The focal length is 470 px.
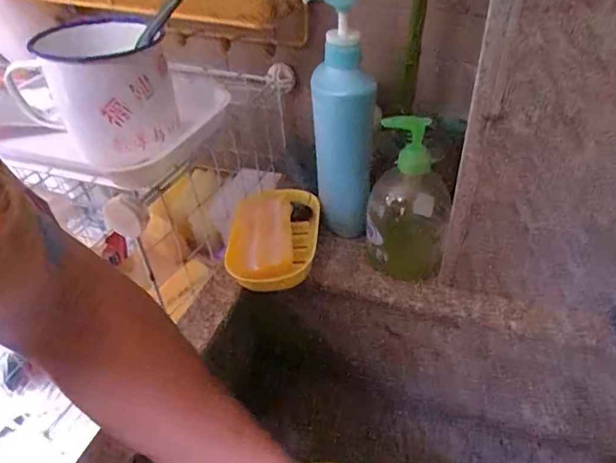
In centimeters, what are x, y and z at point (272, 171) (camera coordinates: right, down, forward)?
(-5.2, -8.8, 70.7)

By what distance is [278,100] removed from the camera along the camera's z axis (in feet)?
2.06

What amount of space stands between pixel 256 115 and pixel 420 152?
29.1 centimetres

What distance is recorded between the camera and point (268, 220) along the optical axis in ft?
1.68

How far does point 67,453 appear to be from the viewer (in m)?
0.99

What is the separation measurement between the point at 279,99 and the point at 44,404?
0.73m

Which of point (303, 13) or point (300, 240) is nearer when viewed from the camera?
point (303, 13)

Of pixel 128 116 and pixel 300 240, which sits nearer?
pixel 128 116

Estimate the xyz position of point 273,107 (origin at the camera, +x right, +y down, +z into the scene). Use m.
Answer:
(-0.044, -0.165, 0.643)

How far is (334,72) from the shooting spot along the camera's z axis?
443 millimetres

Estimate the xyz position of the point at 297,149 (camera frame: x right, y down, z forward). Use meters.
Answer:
(-0.013, -0.114, 0.663)

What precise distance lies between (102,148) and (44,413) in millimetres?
709

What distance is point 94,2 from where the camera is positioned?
52.0 cm

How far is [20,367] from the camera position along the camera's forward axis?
33.26 inches

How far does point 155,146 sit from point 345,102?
0.18 meters

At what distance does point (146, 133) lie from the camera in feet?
1.43

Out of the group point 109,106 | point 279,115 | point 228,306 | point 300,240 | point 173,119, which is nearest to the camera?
point 109,106

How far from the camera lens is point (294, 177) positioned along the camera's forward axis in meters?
0.69

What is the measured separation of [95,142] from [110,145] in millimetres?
14

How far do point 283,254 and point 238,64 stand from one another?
0.29 meters

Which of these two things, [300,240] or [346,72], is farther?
[300,240]

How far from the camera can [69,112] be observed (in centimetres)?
43.6

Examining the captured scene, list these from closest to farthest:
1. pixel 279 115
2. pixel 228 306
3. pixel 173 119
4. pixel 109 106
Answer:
1. pixel 109 106
2. pixel 173 119
3. pixel 228 306
4. pixel 279 115
